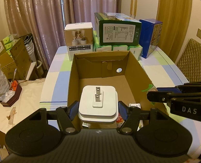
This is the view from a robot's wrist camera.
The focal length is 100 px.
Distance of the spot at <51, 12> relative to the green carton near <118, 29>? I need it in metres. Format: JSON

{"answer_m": 1.202}

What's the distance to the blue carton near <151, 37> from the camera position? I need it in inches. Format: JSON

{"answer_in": 17.2}

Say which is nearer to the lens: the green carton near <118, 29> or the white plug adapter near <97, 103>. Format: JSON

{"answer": "white plug adapter"}

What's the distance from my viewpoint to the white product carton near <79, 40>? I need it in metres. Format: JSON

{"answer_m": 0.420}

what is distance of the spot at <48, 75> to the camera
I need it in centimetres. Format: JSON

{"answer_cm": 42.8}

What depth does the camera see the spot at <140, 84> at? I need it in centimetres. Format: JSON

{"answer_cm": 29.7}

